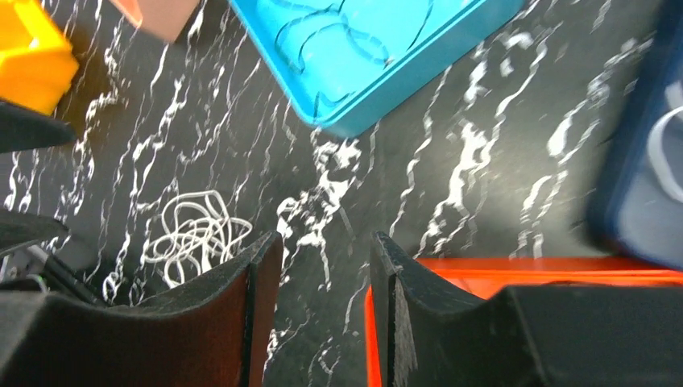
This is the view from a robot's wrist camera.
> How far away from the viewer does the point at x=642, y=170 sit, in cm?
Estimated at 17.9 cm.
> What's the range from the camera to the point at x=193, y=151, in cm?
37.5 cm.
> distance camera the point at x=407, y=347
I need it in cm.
Maybe 6.7 cm.
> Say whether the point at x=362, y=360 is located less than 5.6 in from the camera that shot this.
No.
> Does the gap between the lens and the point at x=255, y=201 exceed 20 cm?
Yes.
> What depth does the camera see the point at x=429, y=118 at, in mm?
Its depth is about 277 mm.
